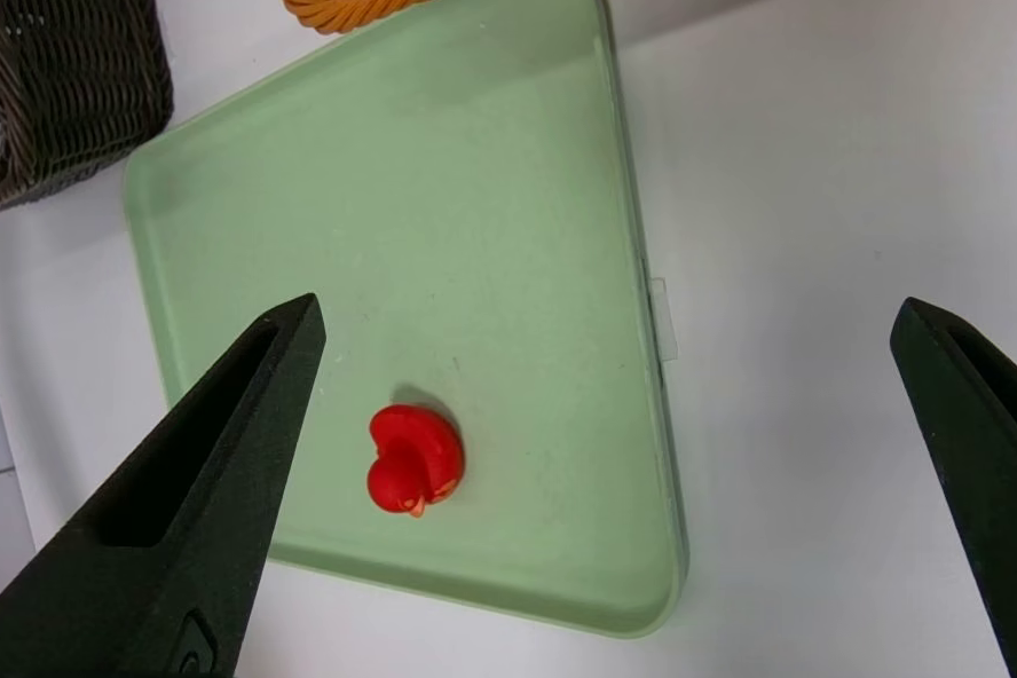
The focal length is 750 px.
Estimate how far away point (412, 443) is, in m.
0.338
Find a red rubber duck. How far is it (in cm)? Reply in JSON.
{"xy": [415, 474], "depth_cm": 32.9}
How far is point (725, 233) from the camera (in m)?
0.253
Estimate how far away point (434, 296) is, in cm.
34.3
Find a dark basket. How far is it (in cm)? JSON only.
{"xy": [63, 71], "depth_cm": 38.9}
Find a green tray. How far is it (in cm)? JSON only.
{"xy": [400, 182], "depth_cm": 34.3}
